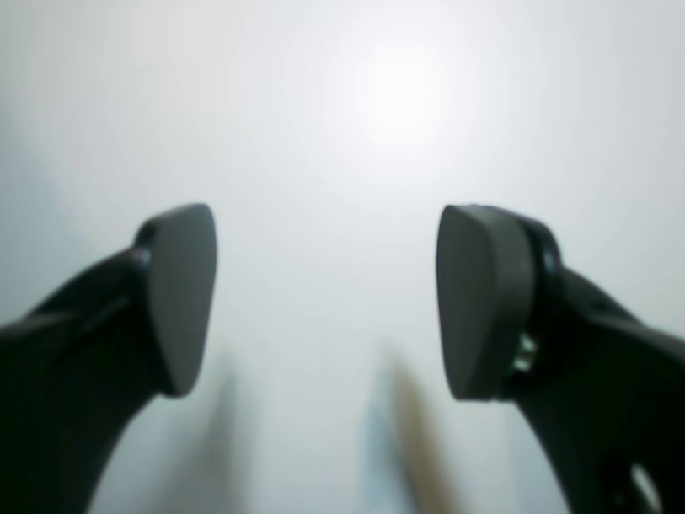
From where this photo was taken, how far away is the spot at 23,87? In cm, please. No need to be exact. Say it as you would aloud.
twenty-four centimetres
What's the distance from my viewpoint to the spot at 326,243? In cm, please. No need to be exact. Say it as you would aloud.
twenty-two centimetres
How far does the camera sit from the spot at 428,470? In cm, please. No need to be exact. Say it as you would aloud.
twenty centimetres
is the camera less than 46 centimetres away from the spot at 34,247
Reply YES or NO.
YES
Depth estimate for the spot at 248,415, please. In cm, please. No need to be exact. Say it as you would aloud.
twenty-one centimetres
From the camera, how far is the spot at 472,96? In cm, please. No need to be exact. Say it as you would aloud.
twenty-one centimetres
I'd like the distance from the camera to the spot at 271,32. In cm, please. No need to be exact. Say it as you would aloud.
twenty-two centimetres
